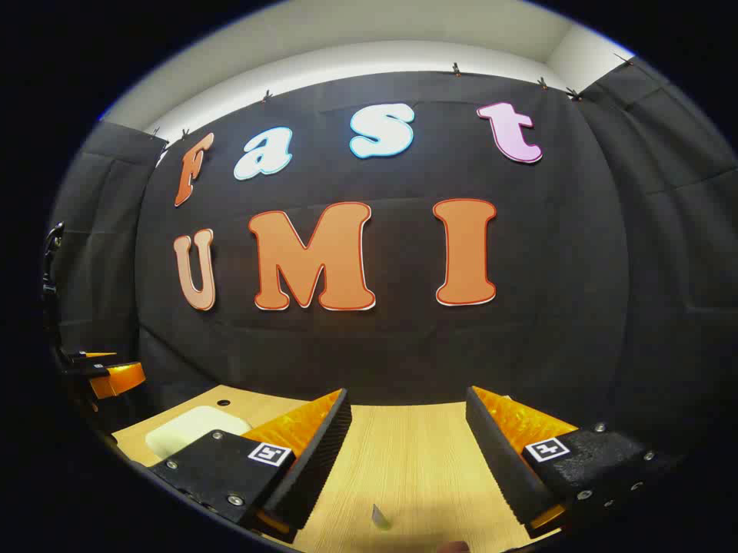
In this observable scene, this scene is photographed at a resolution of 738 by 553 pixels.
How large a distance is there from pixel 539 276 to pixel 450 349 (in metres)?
0.350

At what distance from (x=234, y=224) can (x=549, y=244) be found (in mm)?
944

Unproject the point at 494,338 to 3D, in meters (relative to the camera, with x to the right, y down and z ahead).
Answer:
(0.353, 0.200, 0.614)

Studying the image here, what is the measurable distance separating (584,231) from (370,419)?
0.914m

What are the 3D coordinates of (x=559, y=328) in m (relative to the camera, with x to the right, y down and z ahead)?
(0.573, 0.178, 0.570)

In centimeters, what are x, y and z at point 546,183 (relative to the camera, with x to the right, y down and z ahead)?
(50.4, -31.7, 53.1)

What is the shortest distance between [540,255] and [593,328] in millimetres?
325

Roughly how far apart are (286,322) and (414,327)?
0.373 metres

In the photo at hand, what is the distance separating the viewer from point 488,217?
57.3 centimetres

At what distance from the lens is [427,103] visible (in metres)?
0.555

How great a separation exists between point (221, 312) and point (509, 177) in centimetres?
101.2

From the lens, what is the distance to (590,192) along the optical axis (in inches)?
18.57

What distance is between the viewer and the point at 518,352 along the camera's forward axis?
608 millimetres

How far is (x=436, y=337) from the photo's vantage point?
636 millimetres

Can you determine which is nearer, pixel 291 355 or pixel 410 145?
pixel 410 145

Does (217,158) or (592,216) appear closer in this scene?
(592,216)

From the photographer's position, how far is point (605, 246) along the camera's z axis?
0.468 meters

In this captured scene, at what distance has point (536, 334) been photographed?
0.589 metres

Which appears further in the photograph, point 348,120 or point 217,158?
point 217,158

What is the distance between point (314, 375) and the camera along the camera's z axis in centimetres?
70.9

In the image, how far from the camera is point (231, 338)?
2.421 feet
